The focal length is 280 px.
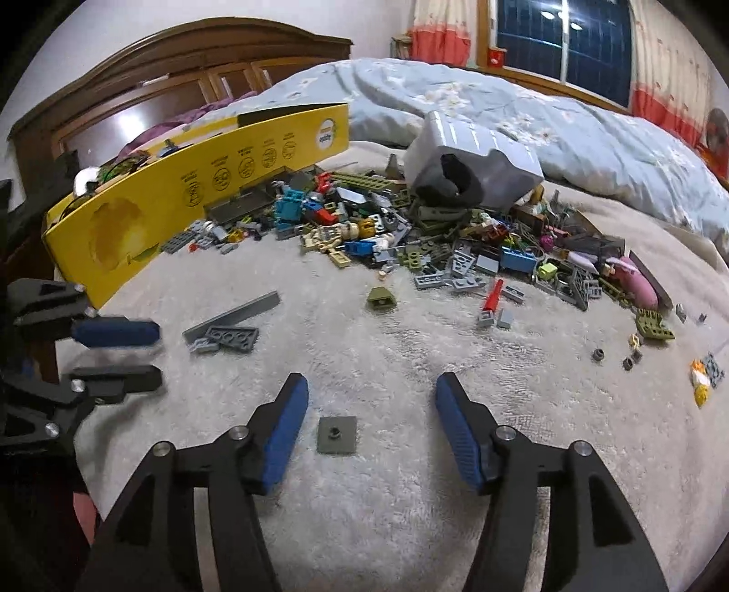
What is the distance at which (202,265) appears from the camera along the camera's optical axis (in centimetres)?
19.5

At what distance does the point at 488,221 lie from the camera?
0.201 metres

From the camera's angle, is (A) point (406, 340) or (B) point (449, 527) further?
(A) point (406, 340)

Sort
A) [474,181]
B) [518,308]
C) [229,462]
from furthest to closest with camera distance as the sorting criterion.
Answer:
[474,181] > [518,308] > [229,462]

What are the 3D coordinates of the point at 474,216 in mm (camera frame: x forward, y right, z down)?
(208, 85, -72)

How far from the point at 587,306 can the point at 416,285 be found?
12.5 centimetres

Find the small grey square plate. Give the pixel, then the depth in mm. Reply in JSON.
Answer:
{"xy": [337, 435], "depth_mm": 105}

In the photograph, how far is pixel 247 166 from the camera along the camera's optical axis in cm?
28.2

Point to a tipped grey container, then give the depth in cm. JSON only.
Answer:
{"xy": [474, 159], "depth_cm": 18.1}

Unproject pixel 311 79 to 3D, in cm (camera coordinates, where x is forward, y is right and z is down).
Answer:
(70.6, -20.1, -77.4)

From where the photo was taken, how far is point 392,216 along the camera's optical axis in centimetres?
20.8

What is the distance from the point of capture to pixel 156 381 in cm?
10.7

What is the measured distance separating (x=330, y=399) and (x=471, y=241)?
15.9cm

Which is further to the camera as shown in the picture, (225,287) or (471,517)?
(225,287)

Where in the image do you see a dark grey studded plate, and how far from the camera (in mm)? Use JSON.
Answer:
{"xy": [232, 338], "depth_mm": 137}

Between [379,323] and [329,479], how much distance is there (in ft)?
0.274

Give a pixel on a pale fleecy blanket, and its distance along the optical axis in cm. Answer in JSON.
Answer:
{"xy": [410, 364], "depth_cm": 13.0}

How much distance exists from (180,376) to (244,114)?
25.37 inches

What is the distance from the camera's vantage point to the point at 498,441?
6.9 centimetres

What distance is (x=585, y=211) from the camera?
27.4 centimetres

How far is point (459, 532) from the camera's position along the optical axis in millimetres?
73

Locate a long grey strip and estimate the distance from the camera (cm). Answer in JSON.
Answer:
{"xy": [232, 315], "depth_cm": 14.9}

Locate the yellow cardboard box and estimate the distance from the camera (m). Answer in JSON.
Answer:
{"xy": [150, 218], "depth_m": 0.194}
